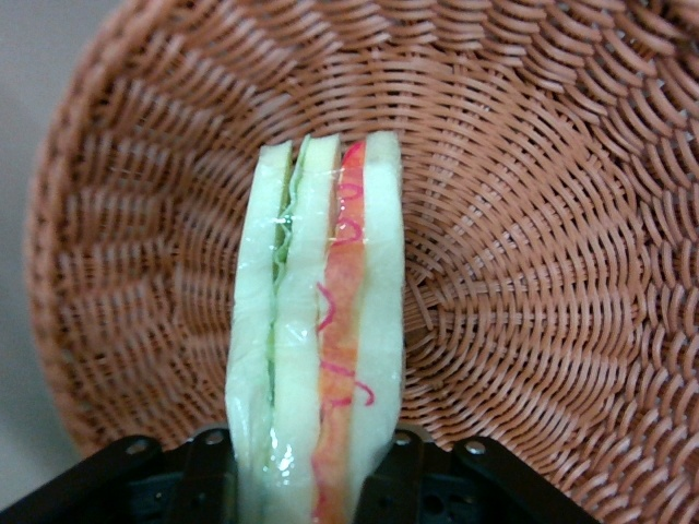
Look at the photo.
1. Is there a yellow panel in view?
Nope
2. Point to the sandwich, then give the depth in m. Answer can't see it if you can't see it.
323,328, 0.118m
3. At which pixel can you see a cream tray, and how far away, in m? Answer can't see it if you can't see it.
can't see it
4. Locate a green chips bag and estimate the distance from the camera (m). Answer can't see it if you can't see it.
can't see it
